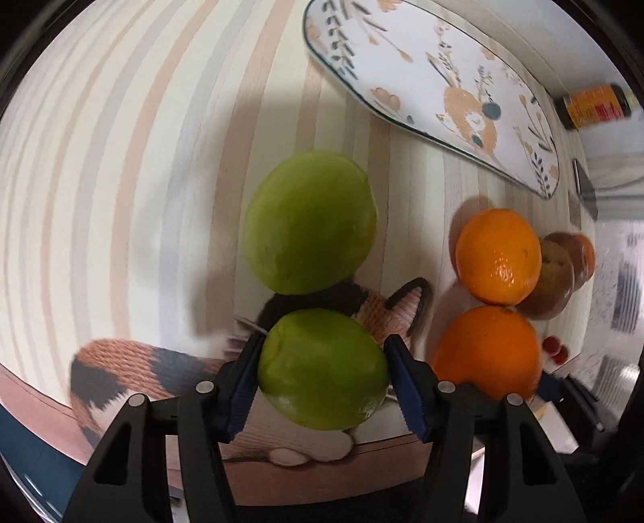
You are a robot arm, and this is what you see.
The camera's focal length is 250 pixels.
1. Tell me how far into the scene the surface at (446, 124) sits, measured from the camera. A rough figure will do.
13 cm.
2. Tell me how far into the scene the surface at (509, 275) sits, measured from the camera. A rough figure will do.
11 cm.
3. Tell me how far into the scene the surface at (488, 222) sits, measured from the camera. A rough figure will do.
12 cm.
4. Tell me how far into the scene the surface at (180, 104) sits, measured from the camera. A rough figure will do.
10 cm.
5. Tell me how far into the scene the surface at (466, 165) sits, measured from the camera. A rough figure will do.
14 cm.
